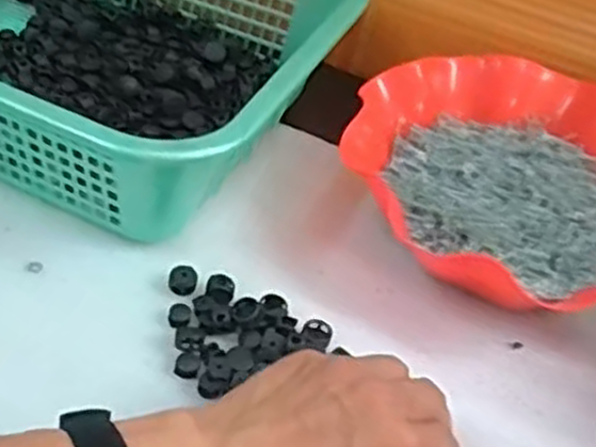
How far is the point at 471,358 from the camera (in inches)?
19.92

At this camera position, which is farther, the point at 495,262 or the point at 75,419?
the point at 495,262

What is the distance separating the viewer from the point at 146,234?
50.8cm

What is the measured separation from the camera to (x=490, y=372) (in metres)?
0.501

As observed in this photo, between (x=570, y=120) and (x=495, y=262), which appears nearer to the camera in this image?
(x=495, y=262)

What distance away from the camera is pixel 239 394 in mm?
388

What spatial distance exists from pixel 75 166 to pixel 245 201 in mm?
130

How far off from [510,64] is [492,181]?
0.359ft

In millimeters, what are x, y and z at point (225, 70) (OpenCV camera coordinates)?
(-60, -120, 652)

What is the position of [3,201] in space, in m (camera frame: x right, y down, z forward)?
(-0.194, -0.015, 0.521)

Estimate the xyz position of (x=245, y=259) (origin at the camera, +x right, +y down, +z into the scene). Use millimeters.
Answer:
(-35, 23, 515)

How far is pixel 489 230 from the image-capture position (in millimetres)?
539

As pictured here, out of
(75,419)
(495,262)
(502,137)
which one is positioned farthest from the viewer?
(502,137)

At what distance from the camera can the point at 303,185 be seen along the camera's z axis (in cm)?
59.6

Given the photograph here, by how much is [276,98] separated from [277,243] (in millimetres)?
99

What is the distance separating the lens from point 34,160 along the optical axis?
488 millimetres

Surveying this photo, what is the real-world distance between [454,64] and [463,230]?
0.148 metres

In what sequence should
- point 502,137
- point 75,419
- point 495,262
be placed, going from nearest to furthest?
point 75,419 < point 495,262 < point 502,137

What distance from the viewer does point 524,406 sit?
486mm

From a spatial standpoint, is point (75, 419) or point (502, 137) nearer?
point (75, 419)

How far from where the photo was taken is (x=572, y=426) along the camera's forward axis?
0.485 metres

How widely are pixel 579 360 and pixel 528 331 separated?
0.033 m

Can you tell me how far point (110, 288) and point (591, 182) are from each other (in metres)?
0.334
